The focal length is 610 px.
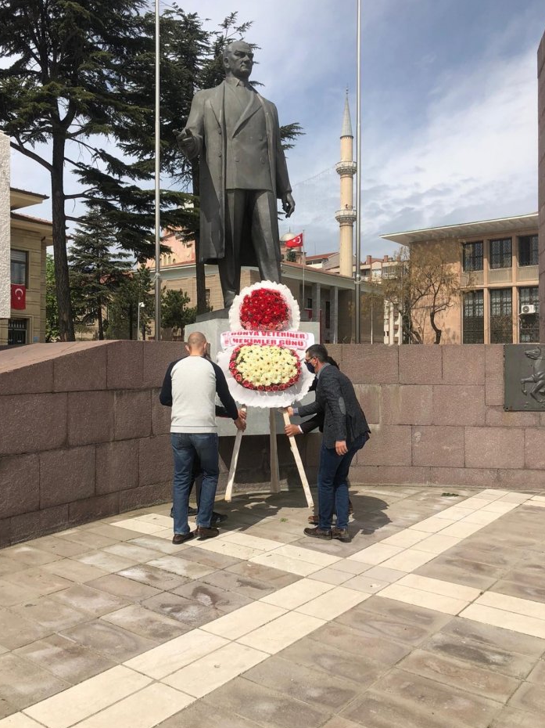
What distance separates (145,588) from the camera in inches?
173

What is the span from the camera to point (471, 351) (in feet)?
26.8

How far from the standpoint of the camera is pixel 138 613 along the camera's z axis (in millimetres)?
3955

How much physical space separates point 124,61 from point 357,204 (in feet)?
45.8

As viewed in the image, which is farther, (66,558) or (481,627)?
(66,558)

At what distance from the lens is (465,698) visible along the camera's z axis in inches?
118

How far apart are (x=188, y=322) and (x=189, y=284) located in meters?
13.5

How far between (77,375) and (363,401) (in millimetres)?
3942

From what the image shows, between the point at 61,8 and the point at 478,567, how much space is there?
71.3 ft

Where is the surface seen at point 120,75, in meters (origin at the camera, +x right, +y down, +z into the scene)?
(-5.28, -10.03, 21.05)

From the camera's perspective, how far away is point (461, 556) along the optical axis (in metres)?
5.27

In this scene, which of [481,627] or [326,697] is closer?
[326,697]

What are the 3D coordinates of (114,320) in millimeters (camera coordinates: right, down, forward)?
(-11343, -3120, 43559)

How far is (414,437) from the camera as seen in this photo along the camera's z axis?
8316 mm

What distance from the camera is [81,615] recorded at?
3.90 meters

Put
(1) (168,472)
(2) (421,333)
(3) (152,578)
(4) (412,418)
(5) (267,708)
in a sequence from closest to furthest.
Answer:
1. (5) (267,708)
2. (3) (152,578)
3. (1) (168,472)
4. (4) (412,418)
5. (2) (421,333)

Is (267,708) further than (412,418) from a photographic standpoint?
No

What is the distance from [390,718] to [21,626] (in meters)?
2.27

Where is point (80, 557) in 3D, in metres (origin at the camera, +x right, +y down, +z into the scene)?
(-1.59, 1.61, 5.06)

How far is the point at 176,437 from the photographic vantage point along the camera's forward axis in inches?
213

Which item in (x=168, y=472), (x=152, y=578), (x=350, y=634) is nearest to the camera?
(x=350, y=634)

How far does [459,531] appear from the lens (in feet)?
20.0

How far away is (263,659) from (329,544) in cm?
224
